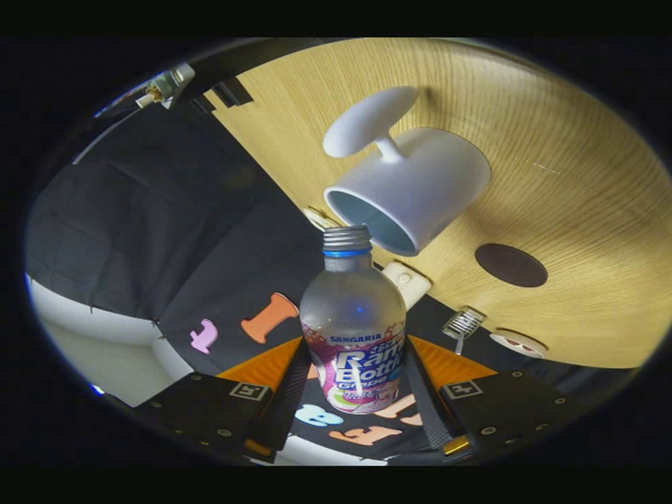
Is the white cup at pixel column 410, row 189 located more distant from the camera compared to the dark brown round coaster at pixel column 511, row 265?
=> no
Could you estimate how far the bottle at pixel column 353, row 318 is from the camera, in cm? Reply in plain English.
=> In this image, the depth of the bottle at pixel column 353, row 318 is roughly 10.2 cm.
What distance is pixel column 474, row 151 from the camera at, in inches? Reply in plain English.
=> The depth of pixel column 474, row 151 is 4.0 in.
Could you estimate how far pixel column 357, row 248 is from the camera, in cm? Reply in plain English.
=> The depth of pixel column 357, row 248 is 11.0 cm.
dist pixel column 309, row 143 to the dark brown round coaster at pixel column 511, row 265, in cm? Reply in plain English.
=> The vector from pixel column 309, row 143 to the dark brown round coaster at pixel column 511, row 265 has a length of 26.9 cm.
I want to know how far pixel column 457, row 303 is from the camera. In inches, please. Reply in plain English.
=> The range from the camera to pixel column 457, row 303 is 17.4 in.
